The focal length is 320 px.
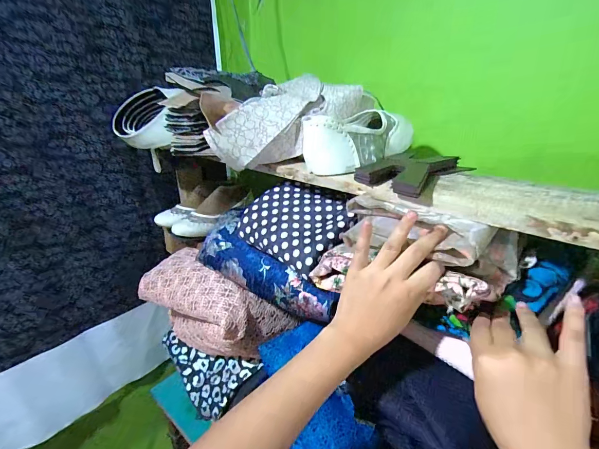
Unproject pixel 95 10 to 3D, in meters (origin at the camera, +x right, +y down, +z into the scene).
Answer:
(-0.417, -0.439, 0.667)

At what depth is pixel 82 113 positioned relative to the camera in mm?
697

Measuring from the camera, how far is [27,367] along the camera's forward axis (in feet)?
2.484

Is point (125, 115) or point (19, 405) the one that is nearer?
point (125, 115)

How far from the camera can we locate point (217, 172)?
0.822m

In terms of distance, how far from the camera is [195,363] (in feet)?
2.258

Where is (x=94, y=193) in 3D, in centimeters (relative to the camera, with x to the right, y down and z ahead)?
(-47.7, -7.1, 75.6)

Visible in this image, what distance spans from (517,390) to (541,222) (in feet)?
0.524

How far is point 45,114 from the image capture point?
654mm

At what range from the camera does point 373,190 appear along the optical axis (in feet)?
1.392

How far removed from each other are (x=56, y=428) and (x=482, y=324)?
3.398ft

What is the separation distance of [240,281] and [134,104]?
413mm

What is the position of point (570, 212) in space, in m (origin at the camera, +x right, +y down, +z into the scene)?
(0.270, -0.011, 0.323)

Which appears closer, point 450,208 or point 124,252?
point 450,208

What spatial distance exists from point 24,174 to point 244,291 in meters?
0.496

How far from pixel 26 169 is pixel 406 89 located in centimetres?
81.0

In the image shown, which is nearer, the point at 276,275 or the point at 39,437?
the point at 276,275

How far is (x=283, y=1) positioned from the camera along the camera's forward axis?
2.773 ft

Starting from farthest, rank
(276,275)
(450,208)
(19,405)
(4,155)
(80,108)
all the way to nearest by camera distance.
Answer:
(19,405) > (80,108) > (4,155) > (276,275) > (450,208)

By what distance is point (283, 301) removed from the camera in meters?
0.501

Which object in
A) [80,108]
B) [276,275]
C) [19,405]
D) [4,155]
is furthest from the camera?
[19,405]

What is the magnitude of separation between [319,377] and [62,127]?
0.727 meters

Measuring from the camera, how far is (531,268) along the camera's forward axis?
36.7 centimetres
